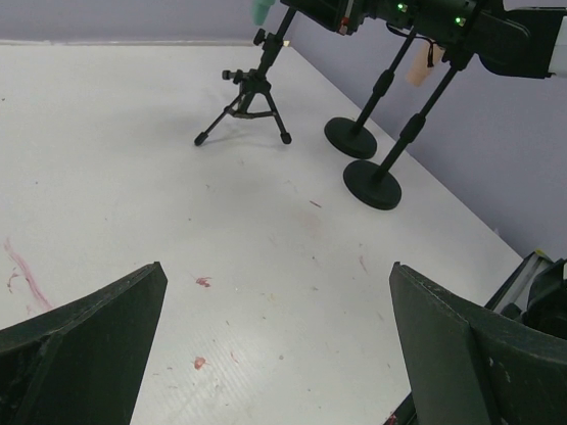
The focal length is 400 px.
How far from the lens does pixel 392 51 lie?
847 millimetres

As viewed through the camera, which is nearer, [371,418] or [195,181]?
[371,418]

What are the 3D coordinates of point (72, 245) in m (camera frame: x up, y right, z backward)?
(-0.035, -0.219, -0.416)

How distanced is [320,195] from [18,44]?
1.649ft

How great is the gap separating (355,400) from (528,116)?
595 mm

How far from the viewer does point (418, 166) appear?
818mm

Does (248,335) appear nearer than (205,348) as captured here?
No

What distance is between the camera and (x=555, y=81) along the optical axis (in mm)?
664

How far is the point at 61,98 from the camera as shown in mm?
558

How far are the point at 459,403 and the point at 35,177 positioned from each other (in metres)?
0.495

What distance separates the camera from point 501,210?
0.779m

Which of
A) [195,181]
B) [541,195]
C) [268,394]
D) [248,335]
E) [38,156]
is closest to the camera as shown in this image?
[268,394]

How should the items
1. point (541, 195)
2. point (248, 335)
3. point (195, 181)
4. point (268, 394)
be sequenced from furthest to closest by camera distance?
1. point (541, 195)
2. point (195, 181)
3. point (248, 335)
4. point (268, 394)

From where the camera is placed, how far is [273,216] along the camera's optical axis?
1.832 ft

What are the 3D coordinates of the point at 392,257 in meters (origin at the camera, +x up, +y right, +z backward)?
(-0.068, 0.164, -0.592)

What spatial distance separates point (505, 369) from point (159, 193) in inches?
19.08

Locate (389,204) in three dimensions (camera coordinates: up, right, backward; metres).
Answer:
(0.013, 0.178, -0.666)

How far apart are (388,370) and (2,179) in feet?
1.576

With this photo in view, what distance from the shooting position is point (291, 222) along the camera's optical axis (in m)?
0.563

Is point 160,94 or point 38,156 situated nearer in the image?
point 38,156

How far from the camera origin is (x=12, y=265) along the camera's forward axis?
379mm

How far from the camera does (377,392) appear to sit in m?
0.429

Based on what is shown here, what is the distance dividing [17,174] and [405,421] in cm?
50.5
